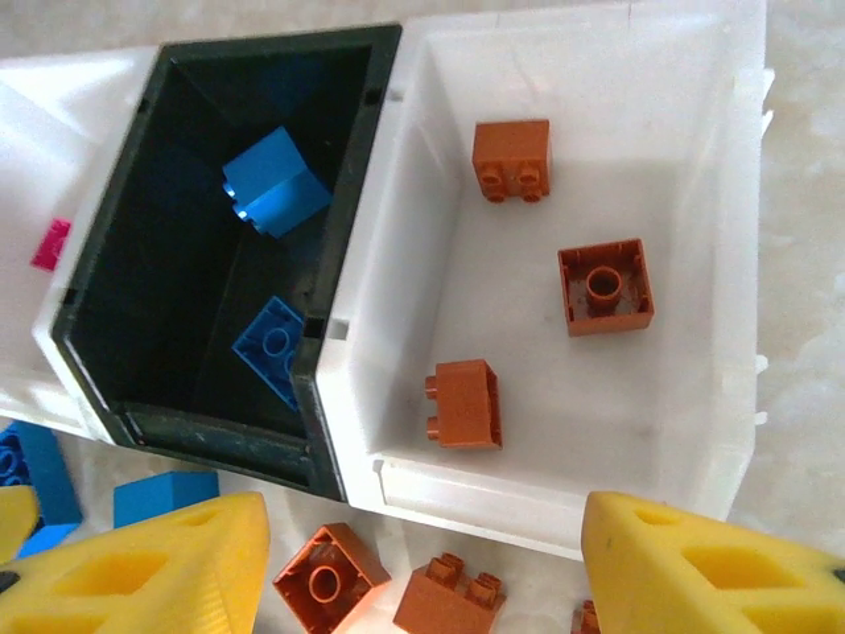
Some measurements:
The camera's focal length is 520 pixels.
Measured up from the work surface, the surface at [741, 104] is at 3.1 in.
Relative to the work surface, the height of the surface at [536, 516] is 1.6 in.
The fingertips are 5.0 in off the work surface.
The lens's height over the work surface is 8.8 in.
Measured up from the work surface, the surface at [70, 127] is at 1.5 in.
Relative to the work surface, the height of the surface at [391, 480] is 1.8 in.
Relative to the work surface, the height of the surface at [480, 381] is 1.3 in.
